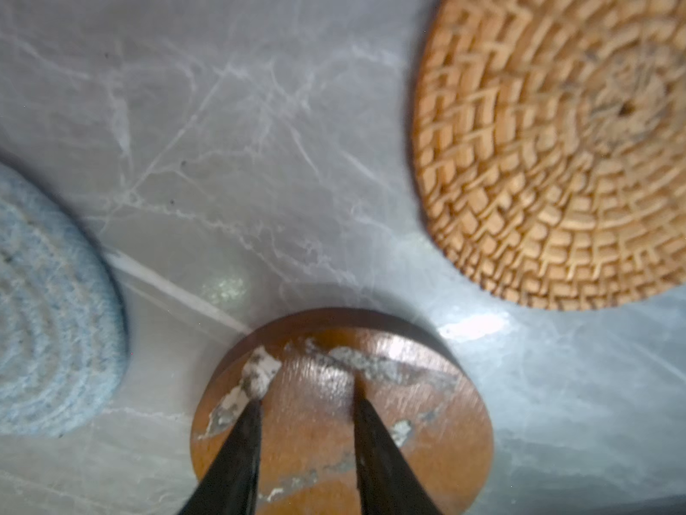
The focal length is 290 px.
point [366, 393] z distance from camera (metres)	0.097
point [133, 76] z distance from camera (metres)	0.070
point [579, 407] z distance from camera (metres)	0.121
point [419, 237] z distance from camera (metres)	0.092
